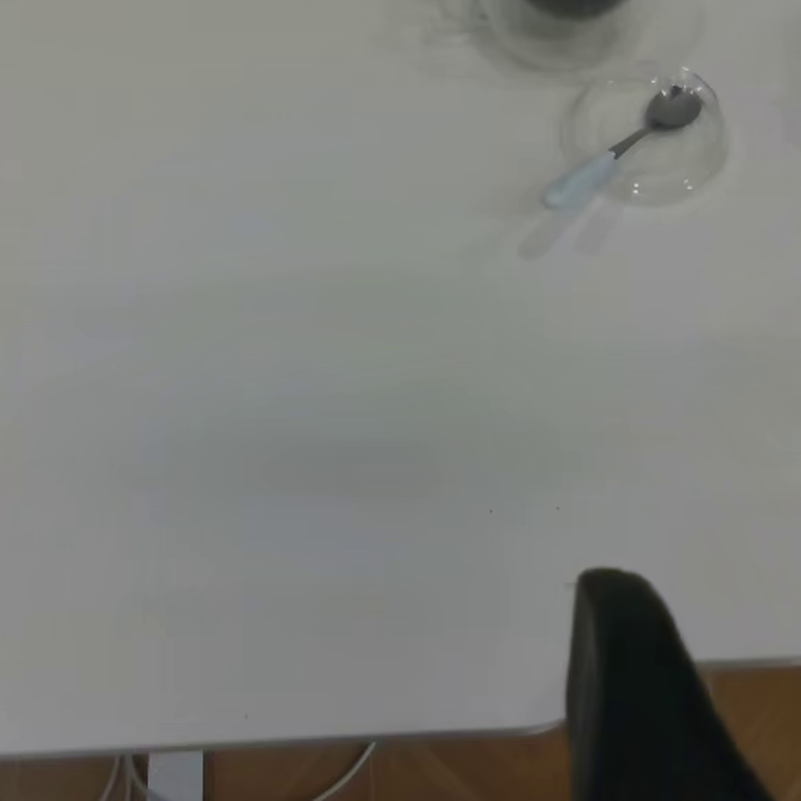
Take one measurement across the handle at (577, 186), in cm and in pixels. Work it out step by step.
Actual span ≈ 4.4 cm
Endpoints: (545, 205), (614, 167)
Span in pixels = √((614 - 545)² + (205 - 167)²) = 79 px
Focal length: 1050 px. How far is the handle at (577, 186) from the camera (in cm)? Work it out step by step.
Distance = focal length × actual span / span in pixels = 1050 × 4.4 / 79 = 58.5 cm
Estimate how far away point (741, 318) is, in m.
0.529
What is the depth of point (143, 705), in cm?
45.1
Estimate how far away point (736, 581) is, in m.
0.474
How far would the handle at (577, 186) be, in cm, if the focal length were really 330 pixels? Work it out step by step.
Distance = focal length × actual span / span in pixels = 330 × 4.4 / 79 = 18.4 cm
